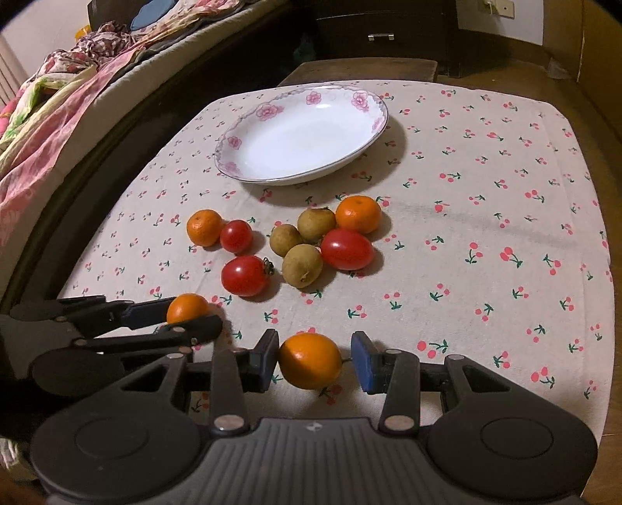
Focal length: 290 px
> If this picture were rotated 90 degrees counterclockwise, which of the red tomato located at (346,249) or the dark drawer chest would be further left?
the dark drawer chest
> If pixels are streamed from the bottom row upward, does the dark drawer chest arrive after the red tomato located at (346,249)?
yes
